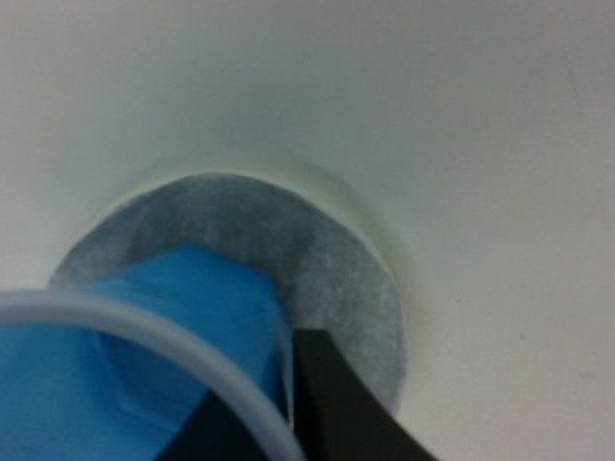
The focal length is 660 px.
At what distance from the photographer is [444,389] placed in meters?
0.157

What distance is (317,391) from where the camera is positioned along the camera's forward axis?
0.305 feet

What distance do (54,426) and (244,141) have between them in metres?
0.077

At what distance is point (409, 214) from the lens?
0.147 metres

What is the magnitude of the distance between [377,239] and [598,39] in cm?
6.0

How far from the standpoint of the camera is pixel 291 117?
0.464 feet

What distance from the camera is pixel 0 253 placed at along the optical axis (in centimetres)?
14.9

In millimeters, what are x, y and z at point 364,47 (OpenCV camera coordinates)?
(12, -38, 138)

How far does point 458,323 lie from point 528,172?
0.037 metres

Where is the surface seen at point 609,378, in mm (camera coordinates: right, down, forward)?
(69, 34, 157)

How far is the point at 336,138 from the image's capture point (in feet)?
0.468

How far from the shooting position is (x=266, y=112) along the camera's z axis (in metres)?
0.141

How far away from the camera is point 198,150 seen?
0.142m

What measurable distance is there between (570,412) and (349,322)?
2.24 inches

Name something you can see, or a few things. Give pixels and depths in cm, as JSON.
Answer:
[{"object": "mat", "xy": [335, 262], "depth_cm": 14.5}, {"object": "cup", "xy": [189, 314], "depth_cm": 13.5}]
